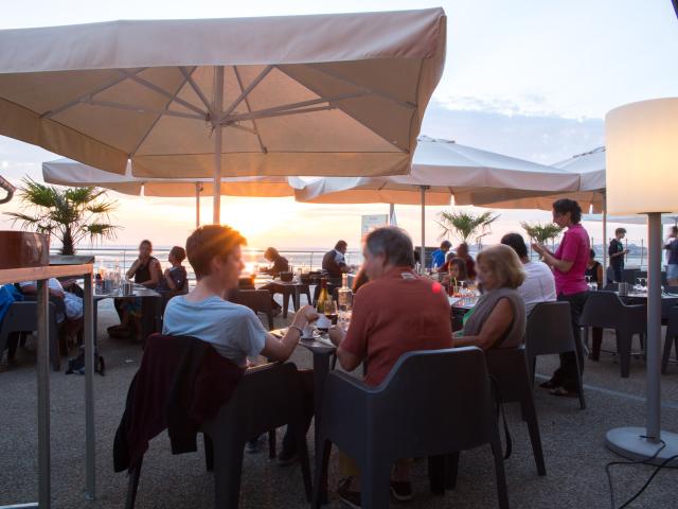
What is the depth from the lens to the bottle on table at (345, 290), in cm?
331.2
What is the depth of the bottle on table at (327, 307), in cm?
285.7
